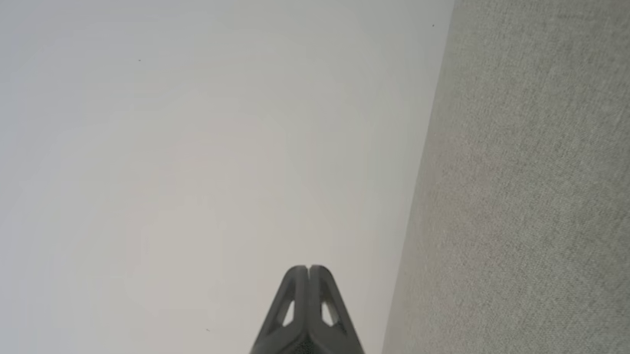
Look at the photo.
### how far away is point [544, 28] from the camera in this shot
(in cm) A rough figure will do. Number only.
21

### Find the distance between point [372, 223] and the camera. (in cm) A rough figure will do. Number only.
69

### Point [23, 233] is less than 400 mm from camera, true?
Nope.

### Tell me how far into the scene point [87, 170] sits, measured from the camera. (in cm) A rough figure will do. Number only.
61

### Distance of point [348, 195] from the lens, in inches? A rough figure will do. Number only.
26

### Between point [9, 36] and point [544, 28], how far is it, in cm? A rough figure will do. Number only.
65

